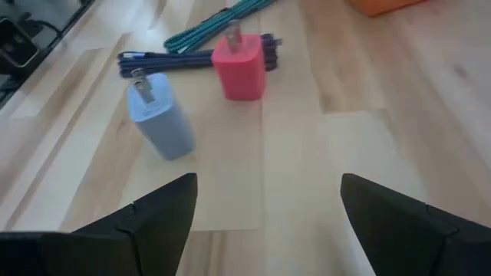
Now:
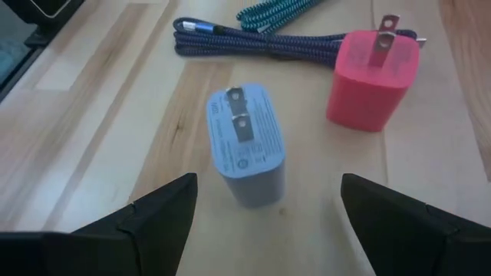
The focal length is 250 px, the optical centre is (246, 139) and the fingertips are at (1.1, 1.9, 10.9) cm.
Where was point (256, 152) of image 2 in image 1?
[156, 106]
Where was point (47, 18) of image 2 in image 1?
[18, 67]
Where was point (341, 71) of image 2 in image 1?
[216, 59]
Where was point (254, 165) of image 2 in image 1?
[154, 112]
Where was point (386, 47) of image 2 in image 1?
[235, 39]
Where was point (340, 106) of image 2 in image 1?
[226, 85]
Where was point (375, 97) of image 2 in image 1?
[240, 71]
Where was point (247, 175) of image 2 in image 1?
[149, 118]
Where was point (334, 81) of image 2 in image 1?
[217, 68]
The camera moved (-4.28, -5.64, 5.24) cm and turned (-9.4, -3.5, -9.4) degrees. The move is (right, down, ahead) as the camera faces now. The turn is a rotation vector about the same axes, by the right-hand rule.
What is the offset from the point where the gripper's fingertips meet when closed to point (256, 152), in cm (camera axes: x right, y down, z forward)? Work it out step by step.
Same point in image 1: (156, 106)
Lens distortion: small
Corrected for the turn = (156, 106) rotated by (9.4, 3.5, 9.4) degrees = (180, 51)
Parallax in y = 51 - 152 = -101 px
Pixels from centre = 51 - 139 = -88 px
Depth = (focal length · move down - pixels from centre · move ahead) / parallax = (250 · (-5.64) - (-88) · 5.24) / (-101) = (-1410 - (-461.12)) / (-101) = -948.88 / (-101) = 9.4 cm
Right of the camera = (x - centre x) · depth / focal length = (256 - 246) · 9.4 / 250 = 0.4 cm
Down from the camera = (y - centre y) · depth / focal length = (152 - 139) · 9.4 / 250 = 0.5 cm
Offset = (right, down, depth) - fingertips = (0.4, 0.5, 9.4) - (1.1, 1.9, 10.9) = (-0.7, -1.4, -1.5) cm
Between the fingers? no
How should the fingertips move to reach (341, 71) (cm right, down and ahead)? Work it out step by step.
Same point in image 1: (216, 59)
Lens distortion: small
Corrected for the turn = (216, 59) rotated by (9.4, 3.5, 9.4) degrees = (248, 8)
Parallax in x = 248 - 341 = -93 px
Pixels from centre = 248 - 246 = 2 px
Depth = (focal length · move right - pixels from centre · move ahead) / parallax = (250 · (-4.28) - 2 · 5.24) / (-93) = (-1070 - 10.48) / (-93) = -1080.48 / (-93) = 11.6 cm
Right of the camera = (x - centre x) · depth / focal length = (341 - 246) · 11.6 / 250 = 4.4 cm
Down from the camera = (y - centre y) · depth / focal length = (71 - 139) · 11.6 / 250 = -3.2 cm
Offset = (right, down, depth) - fingertips = (4.4, -3.2, 11.6) - (1.1, 1.9, 10.9) = (3.3, -5.1, 0.7) cm
Between the fingers? no
